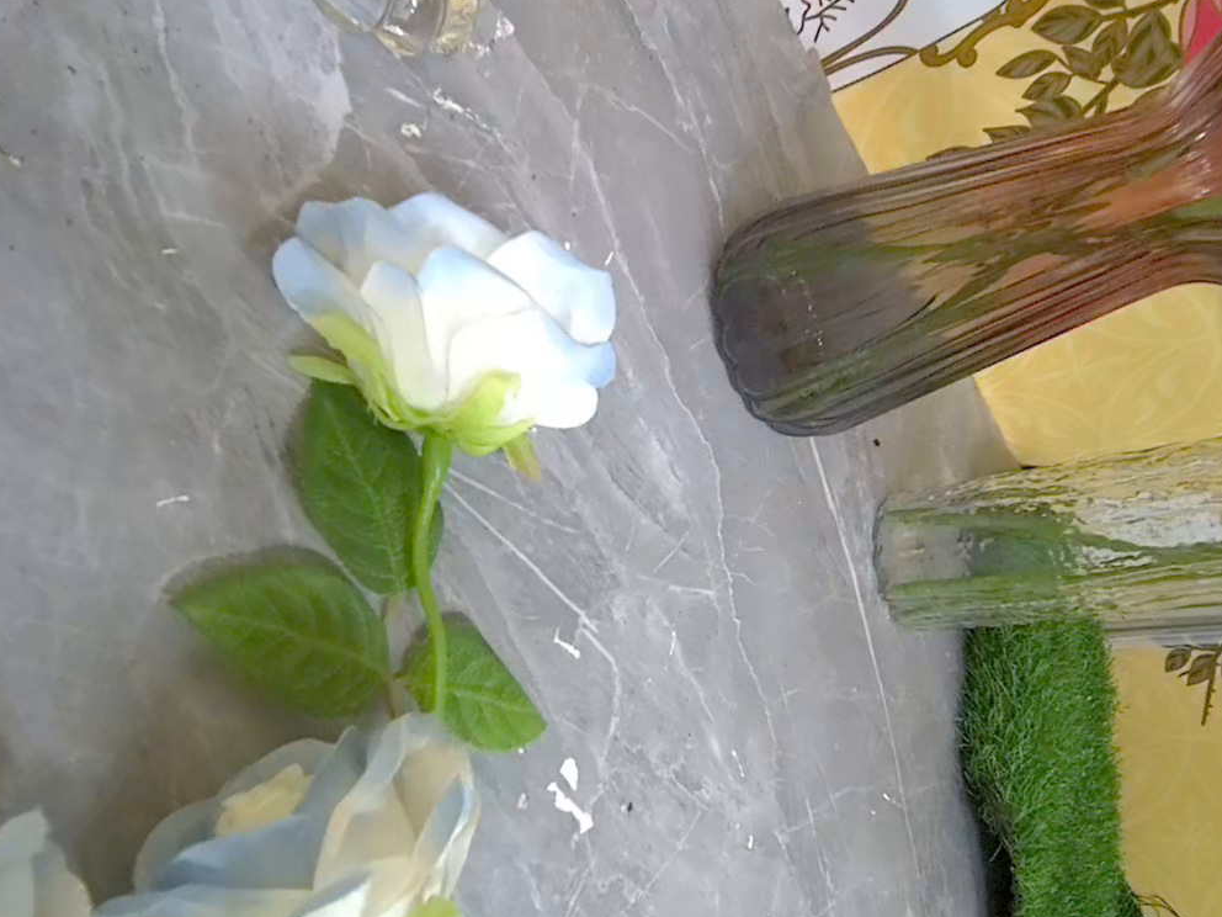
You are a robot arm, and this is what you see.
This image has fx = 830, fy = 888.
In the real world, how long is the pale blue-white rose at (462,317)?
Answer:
8.7 centimetres
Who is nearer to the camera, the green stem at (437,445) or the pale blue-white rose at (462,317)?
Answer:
the pale blue-white rose
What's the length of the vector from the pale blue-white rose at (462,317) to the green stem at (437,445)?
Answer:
4.2 centimetres
